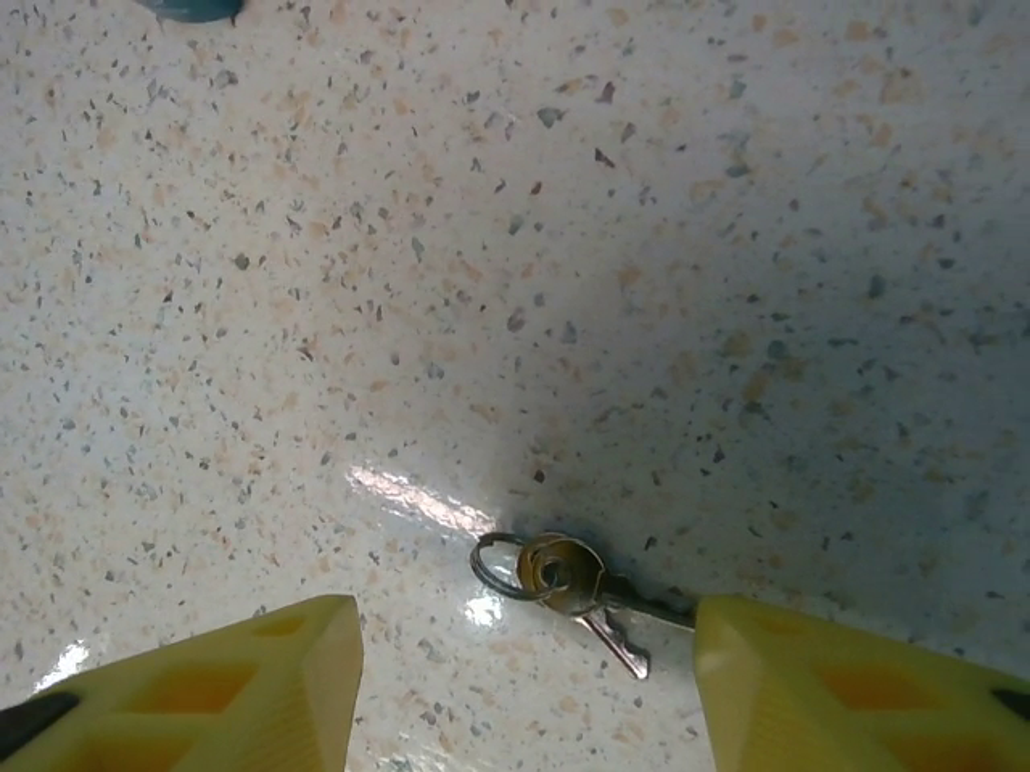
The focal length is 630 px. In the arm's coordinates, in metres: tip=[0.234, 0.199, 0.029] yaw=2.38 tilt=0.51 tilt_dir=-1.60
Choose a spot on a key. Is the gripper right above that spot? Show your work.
Key: at (564, 576)
Where the gripper would land: (562, 582)
Offset right in the image ~ 0.000 m
Offset up in the image ~ 0.001 m
Image right, in the arm's axes = (cos(yaw), sin(yaw)) = (cos(2.38), sin(2.38)) = (-0.724, 0.690)
Image up, in the arm's axes = (-sin(yaw), cos(yaw)) = (-0.690, -0.724)
Move = offset right * image right + offset up * image up = 0.000 * (-0.724, 0.690) + 0.001 * (-0.690, -0.724) = (-0.001, -0.001) m
Goal = tip + move = (0.234, 0.199) + (-0.001, -0.001) = (0.233, 0.198) m
Distance to move = sqrt((-0.001)**2 + (-0.001)**2) = 0.001 m
Lined up (within 0.02 m)? 0.001 < 0.02, so yes
